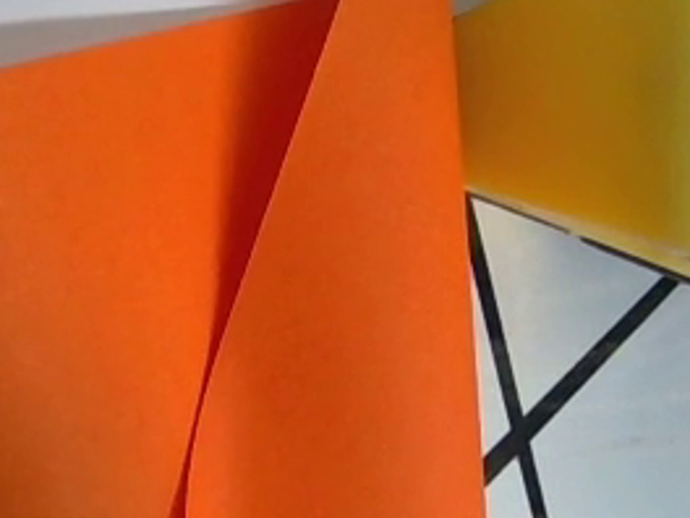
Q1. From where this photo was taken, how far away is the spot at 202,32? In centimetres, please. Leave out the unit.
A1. 10.1

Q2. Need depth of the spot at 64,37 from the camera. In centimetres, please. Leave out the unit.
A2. 9.1

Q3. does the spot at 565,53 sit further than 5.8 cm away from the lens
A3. Yes.

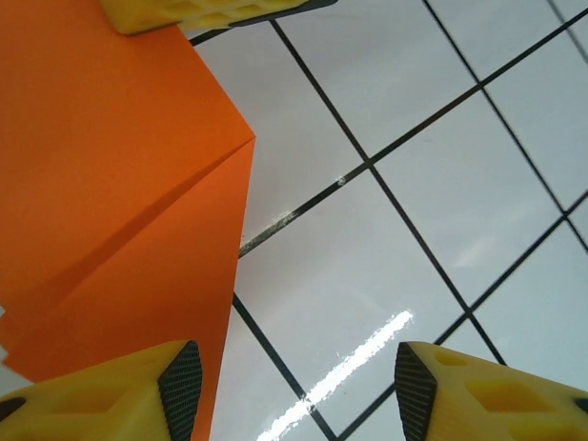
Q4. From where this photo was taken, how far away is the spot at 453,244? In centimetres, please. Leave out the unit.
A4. 21.3

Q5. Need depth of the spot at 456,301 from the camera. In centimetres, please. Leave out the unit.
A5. 20.8

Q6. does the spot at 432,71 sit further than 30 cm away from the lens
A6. No.

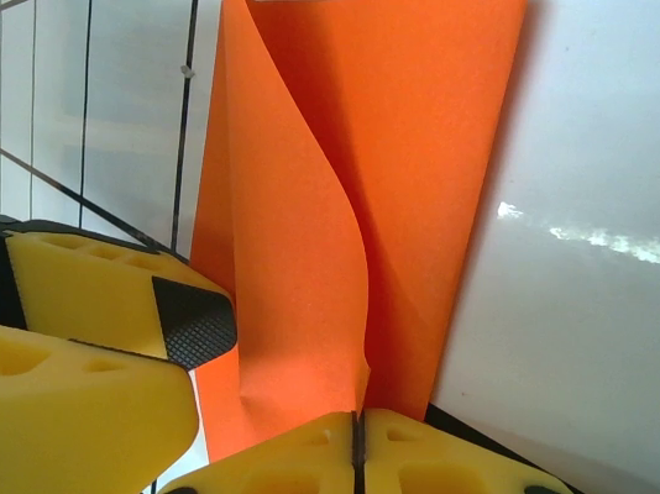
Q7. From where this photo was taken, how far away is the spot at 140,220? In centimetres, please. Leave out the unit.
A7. 18.3

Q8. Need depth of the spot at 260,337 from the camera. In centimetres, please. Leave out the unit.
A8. 11.2

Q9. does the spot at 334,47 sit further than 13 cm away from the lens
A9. No.

